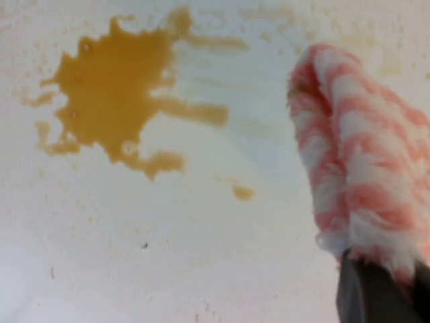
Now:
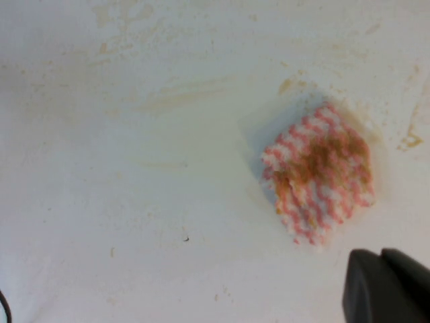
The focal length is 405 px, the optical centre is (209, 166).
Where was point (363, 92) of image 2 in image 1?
[363, 5]
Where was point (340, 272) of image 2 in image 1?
hidden
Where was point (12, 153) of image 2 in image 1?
out of view
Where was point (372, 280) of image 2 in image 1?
on the gripper
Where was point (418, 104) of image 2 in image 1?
out of view
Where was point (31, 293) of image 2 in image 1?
out of view
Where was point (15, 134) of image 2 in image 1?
out of view
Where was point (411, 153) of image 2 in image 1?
out of view
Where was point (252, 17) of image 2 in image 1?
out of view
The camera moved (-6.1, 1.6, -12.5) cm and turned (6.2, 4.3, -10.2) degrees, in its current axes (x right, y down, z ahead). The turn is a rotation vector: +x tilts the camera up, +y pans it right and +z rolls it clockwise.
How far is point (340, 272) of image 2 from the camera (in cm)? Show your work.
In image 1: hidden, so can't triangulate
Estimated depth ≈ 39.5 cm
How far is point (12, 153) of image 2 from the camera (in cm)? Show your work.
In image 1: out of view, so can't triangulate
Estimated depth ≈ 46.9 cm
